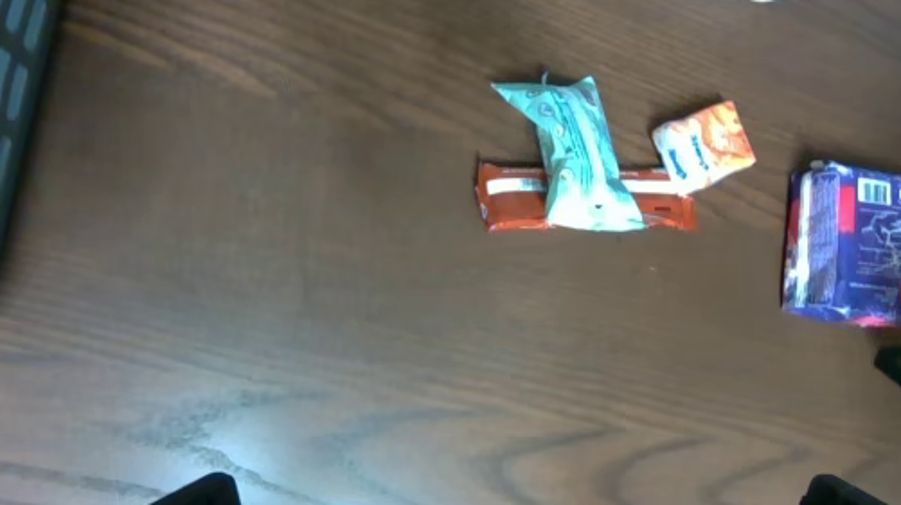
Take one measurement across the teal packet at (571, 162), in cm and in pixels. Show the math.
True size ≈ 10.5 cm
Endpoints: (544, 84), (596, 231)
Size in the image = √((596 − 544)² + (231 − 84)²) = 156 px
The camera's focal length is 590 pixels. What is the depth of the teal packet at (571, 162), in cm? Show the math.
Distance = focal length × true size / size in the image = 590 × 10.5 / 156 = 39.7 cm
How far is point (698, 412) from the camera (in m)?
0.48
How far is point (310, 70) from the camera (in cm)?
37.8
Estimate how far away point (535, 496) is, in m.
0.43
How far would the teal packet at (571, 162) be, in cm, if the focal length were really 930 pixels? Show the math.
Distance = focal length × true size / size in the image = 930 × 10.5 / 156 = 62.6 cm
